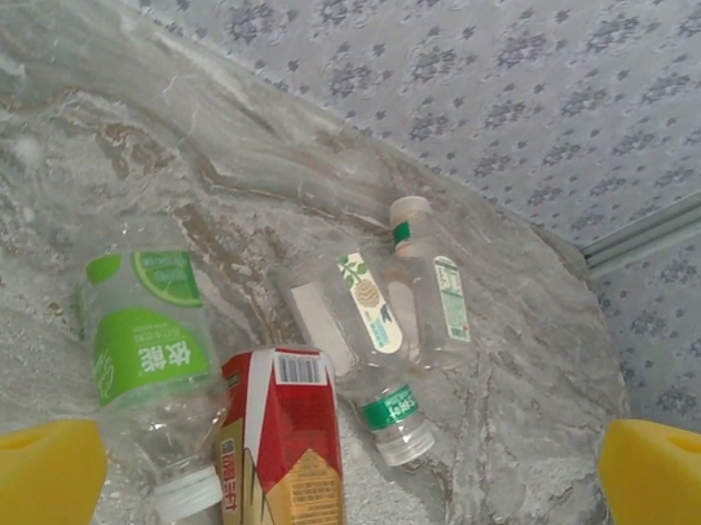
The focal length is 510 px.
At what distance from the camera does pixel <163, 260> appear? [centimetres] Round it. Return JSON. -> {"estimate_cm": 28}
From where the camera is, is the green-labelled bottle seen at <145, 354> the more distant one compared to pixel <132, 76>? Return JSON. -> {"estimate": false}
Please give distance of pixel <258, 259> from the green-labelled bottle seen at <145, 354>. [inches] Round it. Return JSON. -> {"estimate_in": 6}
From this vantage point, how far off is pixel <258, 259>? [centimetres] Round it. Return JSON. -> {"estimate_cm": 39}
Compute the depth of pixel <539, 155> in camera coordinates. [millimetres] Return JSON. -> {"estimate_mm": 644}
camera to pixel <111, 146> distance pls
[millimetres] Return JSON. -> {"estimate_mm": 354}
